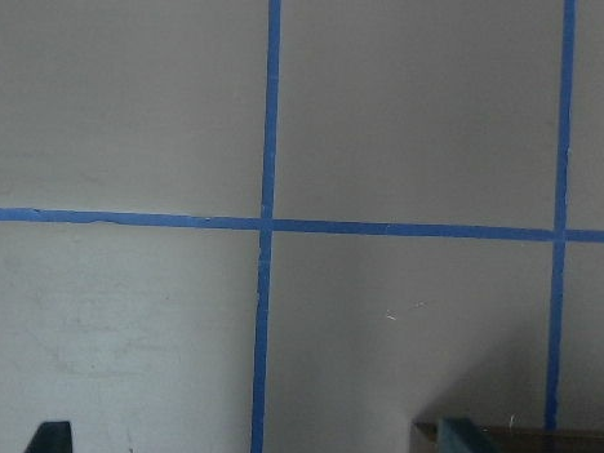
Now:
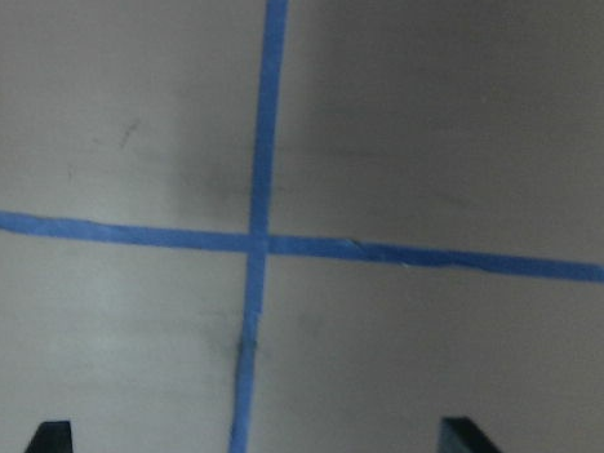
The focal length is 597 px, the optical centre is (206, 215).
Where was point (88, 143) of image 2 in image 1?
out of view
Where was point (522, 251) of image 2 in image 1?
[138, 210]
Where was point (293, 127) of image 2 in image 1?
out of view
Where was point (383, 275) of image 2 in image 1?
[55, 230]
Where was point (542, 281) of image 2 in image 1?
[154, 229]
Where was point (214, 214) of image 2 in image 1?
out of view
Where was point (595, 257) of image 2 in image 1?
[183, 212]
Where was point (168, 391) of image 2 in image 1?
out of view
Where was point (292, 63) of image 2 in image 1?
out of view
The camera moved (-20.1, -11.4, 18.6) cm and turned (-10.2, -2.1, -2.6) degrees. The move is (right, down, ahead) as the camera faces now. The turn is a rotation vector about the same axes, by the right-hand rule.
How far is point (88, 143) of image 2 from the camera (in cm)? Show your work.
In image 1: out of view, so can't triangulate
Estimated depth: about 31.1 cm
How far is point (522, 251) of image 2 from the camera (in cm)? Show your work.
In image 1: (138, 210)
Lens distortion: small
Corrected for the turn = (138, 210) rotated by (10.2, 2.1, 2.6) degrees = (162, 100)
Disparity in x = 162 - 522 = -360 px
Pixels from centre = 162 - 206 = -44 px
Depth = (focal length * move right - pixels from centre * move ahead) / disparity = (597 * (-20.1) - (-44) * 18.6) / (-360) = (-11999.7 - (-818.4)) / (-360) = -11181.3 / (-360) = 31.1 cm
